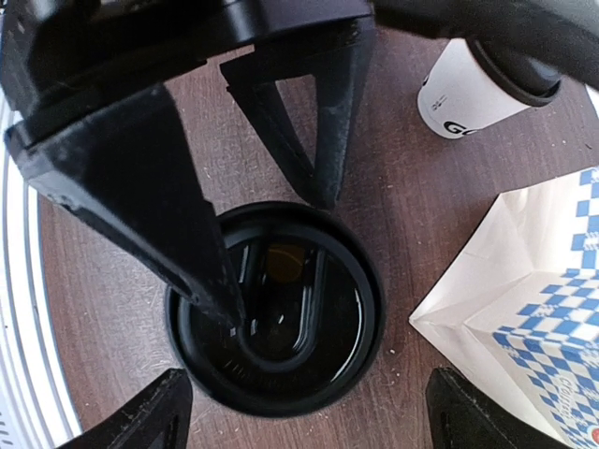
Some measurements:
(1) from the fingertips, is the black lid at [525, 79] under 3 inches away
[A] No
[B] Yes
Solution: A
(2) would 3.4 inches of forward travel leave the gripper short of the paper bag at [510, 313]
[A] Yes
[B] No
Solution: B
